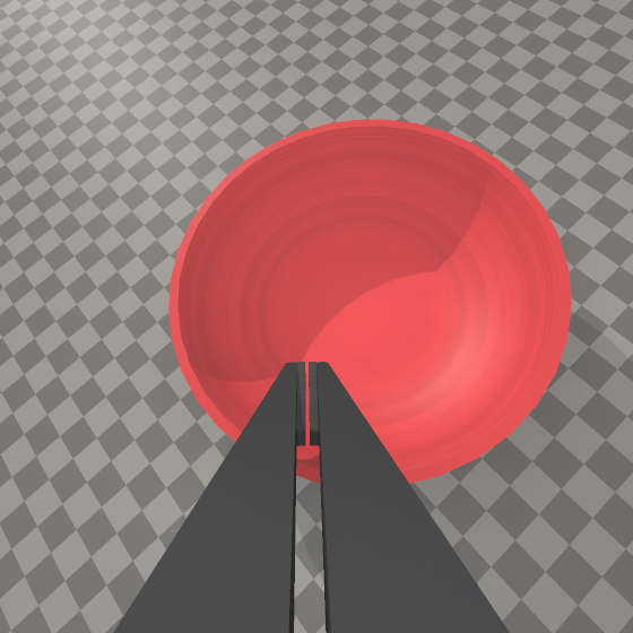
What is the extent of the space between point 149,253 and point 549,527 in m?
0.17

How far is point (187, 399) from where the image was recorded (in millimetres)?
143

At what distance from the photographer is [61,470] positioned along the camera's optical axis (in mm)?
140

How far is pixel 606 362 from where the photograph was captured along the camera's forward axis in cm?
12.9

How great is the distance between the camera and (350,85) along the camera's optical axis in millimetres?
183

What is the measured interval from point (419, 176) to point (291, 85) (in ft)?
0.30

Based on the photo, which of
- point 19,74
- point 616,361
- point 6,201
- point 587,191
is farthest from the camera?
point 19,74

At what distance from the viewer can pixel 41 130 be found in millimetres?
200

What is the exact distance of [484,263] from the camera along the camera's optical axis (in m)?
0.13

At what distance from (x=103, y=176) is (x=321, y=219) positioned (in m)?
0.11

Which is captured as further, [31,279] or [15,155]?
[15,155]

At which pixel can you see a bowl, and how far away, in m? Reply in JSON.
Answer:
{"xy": [375, 288], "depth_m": 0.144}

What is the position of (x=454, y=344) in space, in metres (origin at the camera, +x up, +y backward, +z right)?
(-0.009, -0.131, 0.047)

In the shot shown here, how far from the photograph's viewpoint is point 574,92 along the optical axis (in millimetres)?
166

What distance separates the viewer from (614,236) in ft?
0.47

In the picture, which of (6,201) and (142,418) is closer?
(142,418)

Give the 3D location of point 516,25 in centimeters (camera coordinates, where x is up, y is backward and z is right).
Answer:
(13.7, -18.2, 9.4)

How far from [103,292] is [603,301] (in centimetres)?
19.2
